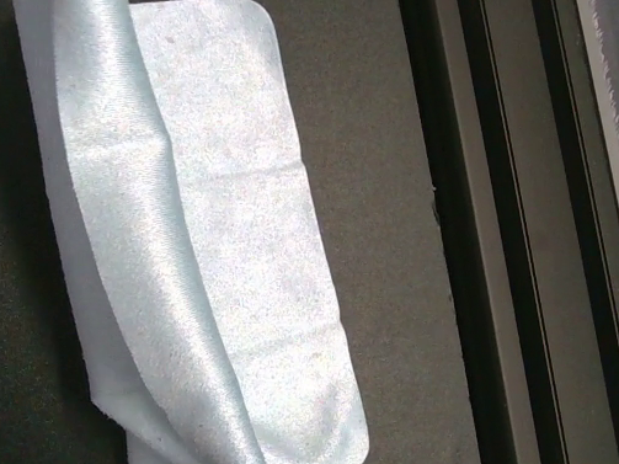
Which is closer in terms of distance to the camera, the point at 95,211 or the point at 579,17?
the point at 95,211

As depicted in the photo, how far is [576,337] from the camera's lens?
0.587 feet

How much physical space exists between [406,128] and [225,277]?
0.073 metres

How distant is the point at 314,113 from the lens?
0.519 feet

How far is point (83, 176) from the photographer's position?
93 mm

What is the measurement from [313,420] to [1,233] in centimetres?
9.4

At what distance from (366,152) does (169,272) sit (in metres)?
0.084

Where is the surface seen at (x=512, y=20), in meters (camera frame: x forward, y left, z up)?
(0.186, -0.068, 0.071)

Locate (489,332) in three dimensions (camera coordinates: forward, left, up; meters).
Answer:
(0.169, -0.055, -0.031)

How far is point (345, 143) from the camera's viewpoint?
0.526 feet

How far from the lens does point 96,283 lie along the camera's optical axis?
99mm

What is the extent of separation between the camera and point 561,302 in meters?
0.179

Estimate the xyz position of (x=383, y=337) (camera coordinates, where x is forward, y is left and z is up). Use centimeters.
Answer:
(15.6, -2.1, -3.1)

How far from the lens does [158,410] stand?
0.102 meters

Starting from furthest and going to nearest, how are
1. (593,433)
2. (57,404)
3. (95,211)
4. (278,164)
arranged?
(593,433) → (278,164) → (57,404) → (95,211)

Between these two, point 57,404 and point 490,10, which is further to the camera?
point 490,10

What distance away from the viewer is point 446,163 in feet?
0.565

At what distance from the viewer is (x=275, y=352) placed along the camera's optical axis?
145mm

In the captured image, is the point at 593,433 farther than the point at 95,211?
Yes

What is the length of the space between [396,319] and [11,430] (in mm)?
106

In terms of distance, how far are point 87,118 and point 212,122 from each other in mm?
56

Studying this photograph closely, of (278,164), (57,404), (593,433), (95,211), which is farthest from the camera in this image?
(593,433)

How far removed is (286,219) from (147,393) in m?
0.064
